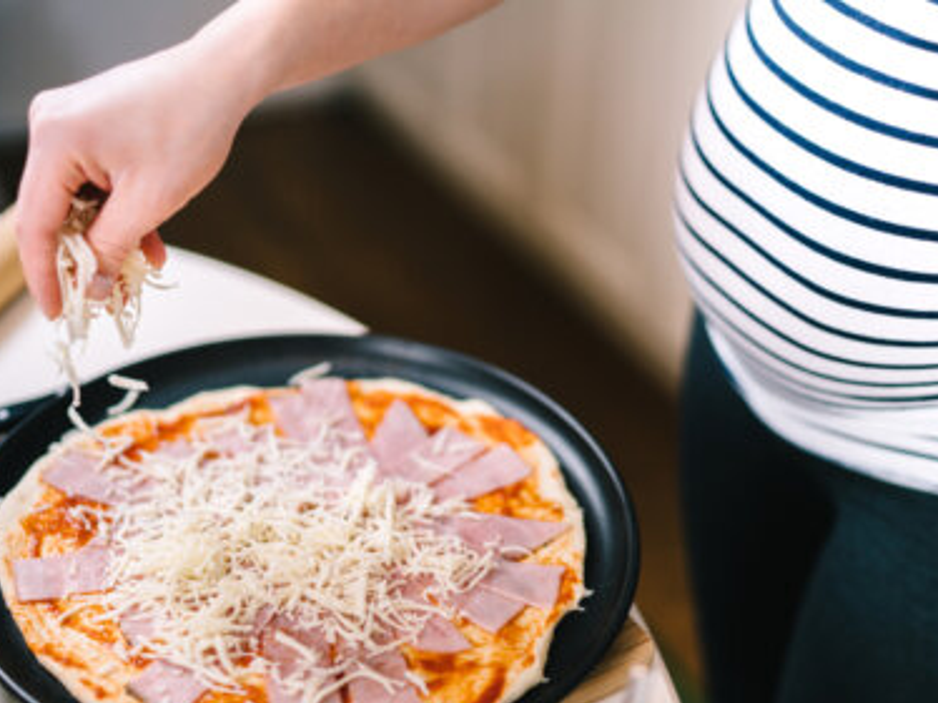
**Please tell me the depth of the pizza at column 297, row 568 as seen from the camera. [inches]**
31.9

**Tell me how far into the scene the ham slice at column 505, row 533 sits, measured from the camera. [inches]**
33.5

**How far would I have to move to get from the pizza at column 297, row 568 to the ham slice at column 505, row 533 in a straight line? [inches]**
4.3

